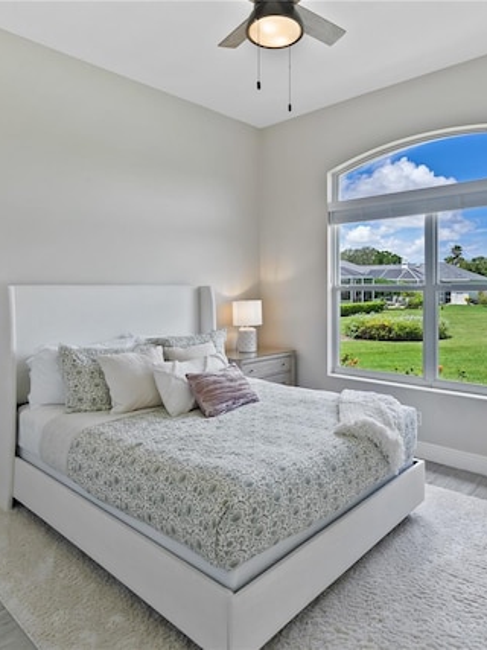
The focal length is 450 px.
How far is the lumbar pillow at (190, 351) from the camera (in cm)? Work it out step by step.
Endpoints: (165, 355), (215, 349)
Actual size: about 35.4 cm
Size in the image = sqrt((215 - 165)^2 + (355 - 349)^2) = 50 px
Depth = focal length * actual size / size in the image = 450 * 35.4 / 50 = 318.6 cm
